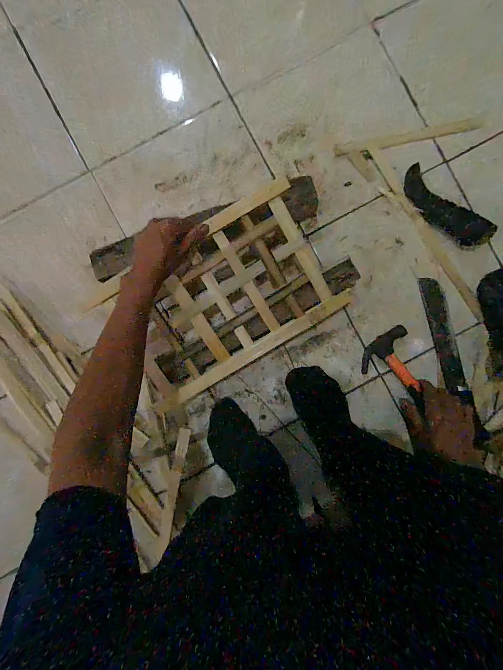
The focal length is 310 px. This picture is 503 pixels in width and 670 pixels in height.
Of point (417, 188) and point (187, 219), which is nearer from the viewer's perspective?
point (187, 219)

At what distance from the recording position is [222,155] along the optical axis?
577 millimetres

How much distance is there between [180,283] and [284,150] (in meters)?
0.32

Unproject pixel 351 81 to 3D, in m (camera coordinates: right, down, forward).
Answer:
(0.188, -0.478, 0.577)

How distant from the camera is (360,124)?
0.57 metres

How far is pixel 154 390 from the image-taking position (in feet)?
1.81

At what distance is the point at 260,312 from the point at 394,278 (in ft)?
0.86

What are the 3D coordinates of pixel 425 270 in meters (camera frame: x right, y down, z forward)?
(0.323, -0.120, 0.569)

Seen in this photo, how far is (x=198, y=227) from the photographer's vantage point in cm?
48.5

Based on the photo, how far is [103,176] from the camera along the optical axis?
572 millimetres

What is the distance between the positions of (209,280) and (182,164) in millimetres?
247

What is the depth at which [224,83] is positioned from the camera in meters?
0.58

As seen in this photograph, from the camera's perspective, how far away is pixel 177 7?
22.53 inches

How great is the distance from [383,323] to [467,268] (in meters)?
0.18

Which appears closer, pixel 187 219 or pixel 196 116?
pixel 187 219

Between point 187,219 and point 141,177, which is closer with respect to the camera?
point 187,219

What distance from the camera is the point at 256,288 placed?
52.2cm

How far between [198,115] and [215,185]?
5.12 inches

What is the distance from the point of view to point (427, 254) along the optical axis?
0.56m

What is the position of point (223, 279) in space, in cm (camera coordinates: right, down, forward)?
(-4.8, -9.4, 51.7)

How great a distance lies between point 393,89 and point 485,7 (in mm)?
240
